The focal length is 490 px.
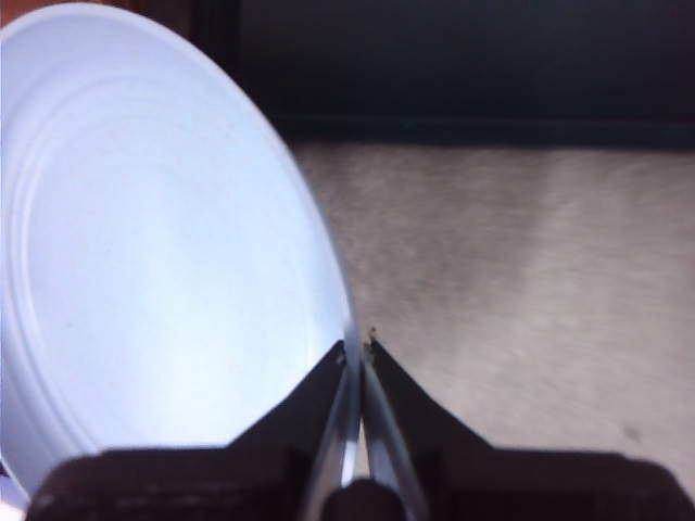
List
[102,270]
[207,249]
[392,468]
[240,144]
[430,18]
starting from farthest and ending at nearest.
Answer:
[430,18]
[102,270]
[207,249]
[240,144]
[392,468]

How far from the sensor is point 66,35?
0.477 feet

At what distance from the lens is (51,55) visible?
5.96 inches

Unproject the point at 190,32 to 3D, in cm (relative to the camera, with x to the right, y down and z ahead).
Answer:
(-9.4, -12.9, 27.9)

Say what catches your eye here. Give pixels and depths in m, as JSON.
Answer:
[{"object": "plate", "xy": [164, 261], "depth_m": 0.174}, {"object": "table", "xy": [521, 294], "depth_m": 0.224}]

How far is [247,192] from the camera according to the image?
0.148 metres

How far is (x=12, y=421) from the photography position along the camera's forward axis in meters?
0.195

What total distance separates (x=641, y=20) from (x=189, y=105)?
0.181 m

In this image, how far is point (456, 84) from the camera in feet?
0.742

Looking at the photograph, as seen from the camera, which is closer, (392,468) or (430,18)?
(392,468)

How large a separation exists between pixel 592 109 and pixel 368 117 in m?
0.100

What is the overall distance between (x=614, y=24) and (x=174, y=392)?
0.229 metres

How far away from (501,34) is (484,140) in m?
0.046

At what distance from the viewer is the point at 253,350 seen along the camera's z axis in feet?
0.544

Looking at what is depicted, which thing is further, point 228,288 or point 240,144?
point 228,288

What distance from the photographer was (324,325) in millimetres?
148

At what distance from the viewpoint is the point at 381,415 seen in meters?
0.095

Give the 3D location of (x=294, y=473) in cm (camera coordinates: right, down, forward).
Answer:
(-0.8, 2.8, 6.4)
